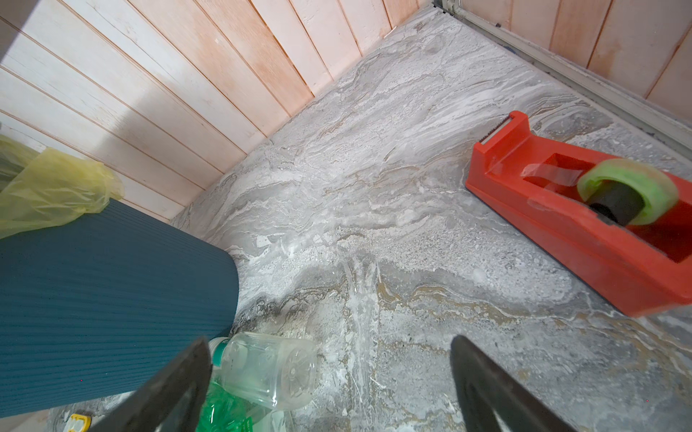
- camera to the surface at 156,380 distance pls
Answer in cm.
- approximately 7.2 centimetres
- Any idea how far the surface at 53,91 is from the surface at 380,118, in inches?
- approximately 21.1 inches
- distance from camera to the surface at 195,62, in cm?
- approximately 42.3 centimetres
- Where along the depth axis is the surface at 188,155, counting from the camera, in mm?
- approximately 538 millimetres
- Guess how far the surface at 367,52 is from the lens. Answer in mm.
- approximately 473 millimetres
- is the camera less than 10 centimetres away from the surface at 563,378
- no
